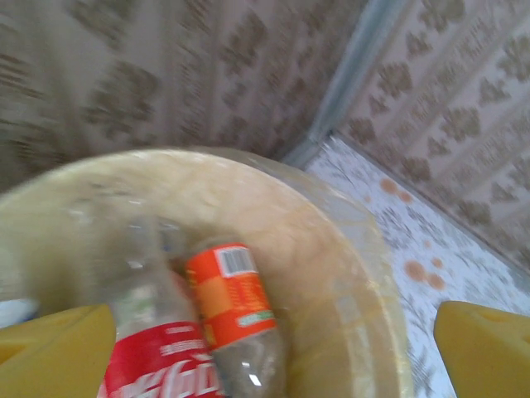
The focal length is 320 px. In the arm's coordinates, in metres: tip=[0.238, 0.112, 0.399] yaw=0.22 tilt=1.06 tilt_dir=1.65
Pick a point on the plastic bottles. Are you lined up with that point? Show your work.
Plastic bottles: at (233, 303)
Spot straight below the gripper: (217, 377)
Gap right in the image ≈ 0.007 m
Gap up in the image ≈ 0.049 m
Image right, in the arm's axes = (cos(yaw), sin(yaw)) = (cos(0.22), sin(0.22)) = (0.976, 0.218)
Image up, in the arm's axes = (-sin(yaw), cos(yaw)) = (-0.218, 0.976)
Move = gap right × image right + gap up × image up = 0.007 × (0.976, 0.218) + 0.049 × (-0.218, 0.976) = (-0.004, 0.049) m
Target = tip + move = (0.238, 0.112) + (-0.004, 0.049) = (0.234, 0.161) m
Length of the move = √((-0.004)² + 0.049²) = 0.049 m
Lined up (within 0.02 m)? 0.049 ≥ 0.02, so no
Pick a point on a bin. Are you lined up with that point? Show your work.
Bin: at (352, 249)
Spot straight below the gripper: (217, 377)
Gap right in the image ≈ 0.078 m
Gap up in the image ≈ 0.070 m
Image right, in the arm's axes = (cos(yaw), sin(yaw)) = (cos(0.22), sin(0.22)) = (0.976, 0.218)
Image up, in the arm's axes = (-sin(yaw), cos(yaw)) = (-0.218, 0.976)
Move = gap right × image right + gap up × image up = 0.078 × (0.976, 0.218) + 0.070 × (-0.218, 0.976) = (0.061, 0.085) m
Target = tip + move = (0.238, 0.112) + (0.061, 0.085) = (0.299, 0.197) m
Length of the move = √(0.061² + 0.085²) = 0.105 m
Lined up (within 0.02 m)? 0.105 ≥ 0.02, so no
